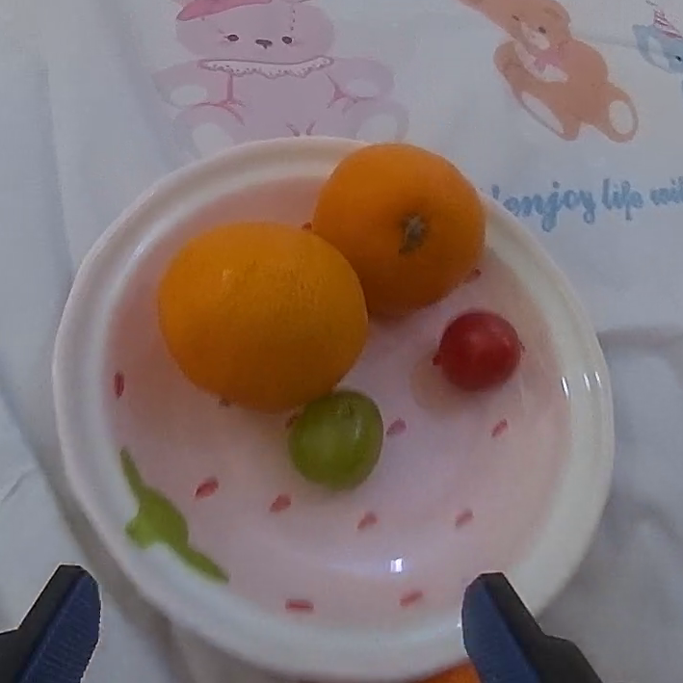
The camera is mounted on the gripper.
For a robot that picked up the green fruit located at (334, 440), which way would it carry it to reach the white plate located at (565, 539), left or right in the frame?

right

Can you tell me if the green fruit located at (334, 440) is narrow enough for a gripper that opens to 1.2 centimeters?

no

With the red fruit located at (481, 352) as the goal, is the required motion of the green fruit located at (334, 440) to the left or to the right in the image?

right

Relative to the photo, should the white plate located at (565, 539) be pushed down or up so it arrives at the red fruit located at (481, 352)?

up

